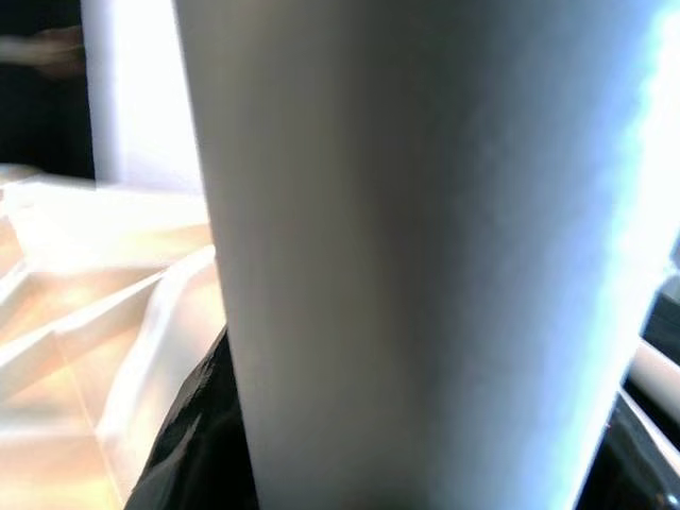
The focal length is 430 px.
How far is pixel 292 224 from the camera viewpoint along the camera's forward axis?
0.172 ft

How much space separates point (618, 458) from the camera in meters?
0.06

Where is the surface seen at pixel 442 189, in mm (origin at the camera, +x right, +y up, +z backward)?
(11, 7, -48)

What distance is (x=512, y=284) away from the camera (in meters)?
0.05

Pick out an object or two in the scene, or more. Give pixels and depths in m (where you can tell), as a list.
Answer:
- tabletop [85, 276]
- leg [425, 243]: 0.050 m

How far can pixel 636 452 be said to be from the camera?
6.3cm

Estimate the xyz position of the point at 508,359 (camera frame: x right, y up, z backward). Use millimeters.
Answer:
(21, -14, -55)

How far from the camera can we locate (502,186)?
0.157 feet

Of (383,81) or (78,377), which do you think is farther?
(78,377)

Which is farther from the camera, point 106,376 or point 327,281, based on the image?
point 106,376

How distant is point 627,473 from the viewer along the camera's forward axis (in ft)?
0.20

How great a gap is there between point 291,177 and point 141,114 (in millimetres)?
605

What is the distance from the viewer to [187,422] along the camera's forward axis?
6.2 cm

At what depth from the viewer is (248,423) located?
0.06m

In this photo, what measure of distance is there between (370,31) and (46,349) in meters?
0.33

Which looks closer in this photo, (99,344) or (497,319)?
(497,319)

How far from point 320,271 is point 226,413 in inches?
1.06

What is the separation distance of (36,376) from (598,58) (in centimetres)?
32.5
